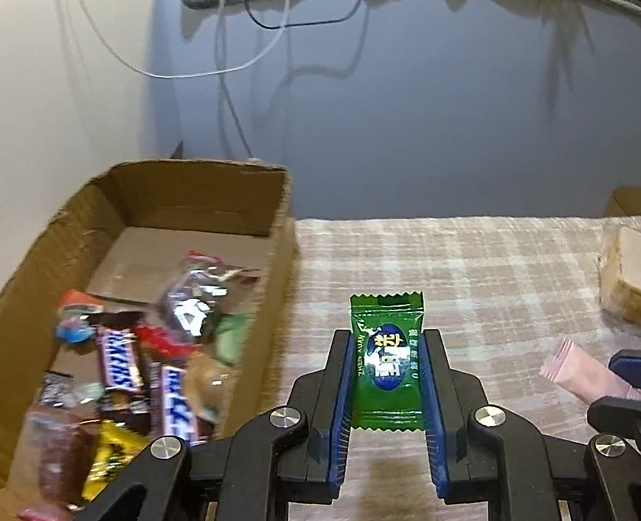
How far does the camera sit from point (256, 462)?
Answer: Approx. 2.7 inches
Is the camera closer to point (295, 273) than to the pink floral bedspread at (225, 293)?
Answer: No pink floral bedspread in view, so I can't say.
